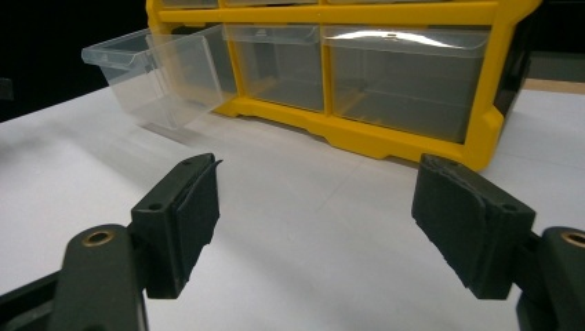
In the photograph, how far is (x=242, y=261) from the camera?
0.190 m

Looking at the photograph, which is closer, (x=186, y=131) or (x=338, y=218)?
(x=338, y=218)

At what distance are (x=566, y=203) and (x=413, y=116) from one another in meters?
0.113

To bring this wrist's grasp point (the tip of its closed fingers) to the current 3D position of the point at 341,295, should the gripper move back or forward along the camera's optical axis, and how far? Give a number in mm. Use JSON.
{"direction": "forward", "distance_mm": 51}

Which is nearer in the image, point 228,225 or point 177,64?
point 228,225

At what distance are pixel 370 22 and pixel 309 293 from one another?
7.19 inches

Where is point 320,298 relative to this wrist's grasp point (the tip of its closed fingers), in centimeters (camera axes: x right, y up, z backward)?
(0.7, -6.6, -5.1)

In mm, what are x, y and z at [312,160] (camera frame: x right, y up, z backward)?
(19, 4, -273)

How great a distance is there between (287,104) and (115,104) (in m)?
0.308

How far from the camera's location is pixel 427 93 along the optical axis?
0.712 ft

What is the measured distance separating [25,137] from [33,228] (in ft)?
0.738

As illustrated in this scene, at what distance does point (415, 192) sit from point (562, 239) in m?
0.044

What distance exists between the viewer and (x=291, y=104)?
31.1cm

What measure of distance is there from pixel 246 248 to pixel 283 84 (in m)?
0.176

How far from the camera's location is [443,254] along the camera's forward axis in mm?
89

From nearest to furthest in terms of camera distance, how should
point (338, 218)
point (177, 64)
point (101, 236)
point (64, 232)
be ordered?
point (101, 236)
point (338, 218)
point (64, 232)
point (177, 64)

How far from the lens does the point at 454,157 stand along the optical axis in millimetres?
214

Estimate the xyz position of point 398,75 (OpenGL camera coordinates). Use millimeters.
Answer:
(80, 68, -225)

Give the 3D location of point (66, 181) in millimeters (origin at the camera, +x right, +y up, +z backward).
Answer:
(-221, -16, -293)

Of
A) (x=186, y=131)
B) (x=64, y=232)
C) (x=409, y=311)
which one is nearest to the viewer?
(x=409, y=311)

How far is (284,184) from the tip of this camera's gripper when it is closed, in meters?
0.139

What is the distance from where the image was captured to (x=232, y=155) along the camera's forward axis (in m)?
0.297

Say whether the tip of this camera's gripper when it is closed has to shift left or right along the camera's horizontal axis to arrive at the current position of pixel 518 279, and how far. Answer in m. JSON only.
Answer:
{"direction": "right", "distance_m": 0.045}

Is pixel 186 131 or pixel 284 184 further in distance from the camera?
pixel 186 131

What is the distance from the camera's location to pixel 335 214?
0.214 meters

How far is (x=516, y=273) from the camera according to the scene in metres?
0.071

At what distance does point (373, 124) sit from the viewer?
0.859ft
